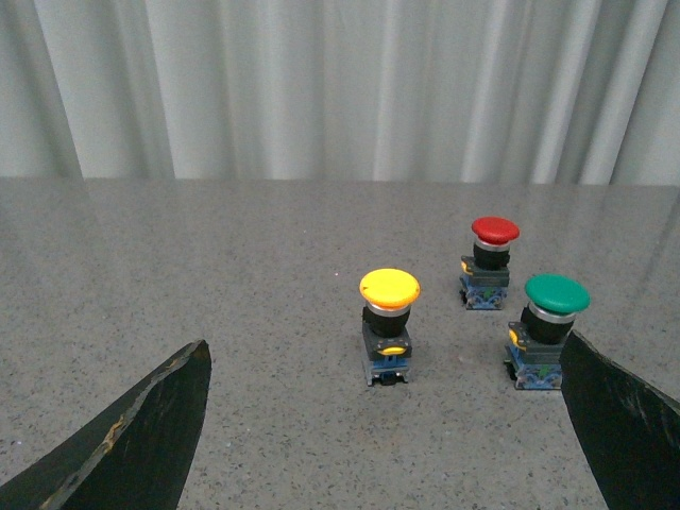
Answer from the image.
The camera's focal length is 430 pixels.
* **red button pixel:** (491,260)
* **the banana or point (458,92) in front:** no banana in view
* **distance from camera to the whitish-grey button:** whitish-grey button not visible
